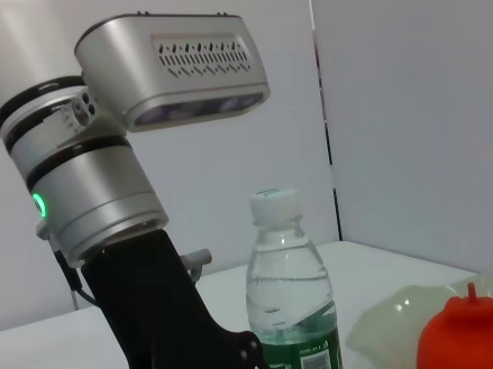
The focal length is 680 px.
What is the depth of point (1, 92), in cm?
31.1
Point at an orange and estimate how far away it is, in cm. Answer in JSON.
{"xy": [478, 347], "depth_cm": 48.0}
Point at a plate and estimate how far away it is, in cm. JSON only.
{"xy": [414, 340], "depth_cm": 55.5}
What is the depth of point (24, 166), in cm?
32.0
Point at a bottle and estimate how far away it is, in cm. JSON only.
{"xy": [293, 323], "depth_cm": 43.8}
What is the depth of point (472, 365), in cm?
47.6
